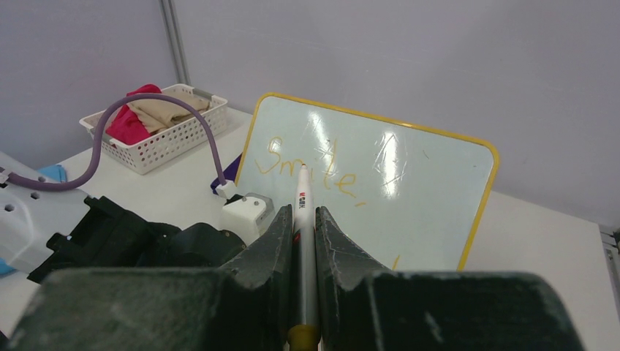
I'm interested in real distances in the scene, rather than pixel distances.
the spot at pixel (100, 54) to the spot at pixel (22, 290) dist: 580 millimeters.
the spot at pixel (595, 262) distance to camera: 555 millimeters.
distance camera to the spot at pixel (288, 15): 750 millimeters.
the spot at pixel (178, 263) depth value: 272 millimeters.
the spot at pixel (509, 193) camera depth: 707 millimeters.
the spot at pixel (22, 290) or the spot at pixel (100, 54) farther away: The spot at pixel (100, 54).
